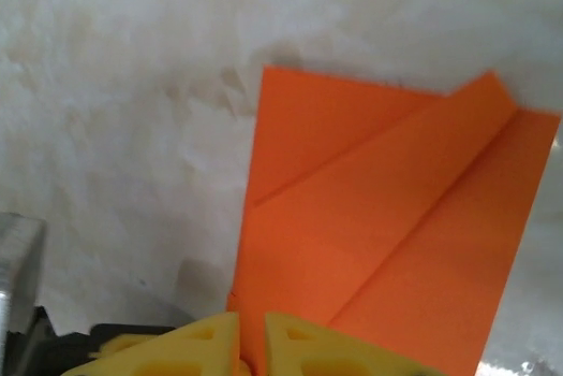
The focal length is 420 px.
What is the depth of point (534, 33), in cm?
10.9
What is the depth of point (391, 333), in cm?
13.6
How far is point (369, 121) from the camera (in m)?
0.137
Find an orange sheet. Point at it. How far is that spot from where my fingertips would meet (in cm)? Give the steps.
Where the fingertips would meet: at (253, 331), depth ≈ 9.3 cm
Orange sheet: at (389, 199), depth ≈ 13.3 cm
Ahead = object depth - fingertip depth = 13.3 - 9.3 = 4.0 cm
Right of the fingertips ≈ 4.3 cm
Down from the fingertips ≈ -2.7 cm
Distance = √(ahead² + right² + down²) = √(4.0² + 4.3² + (-2.7)²) = 6.5 cm
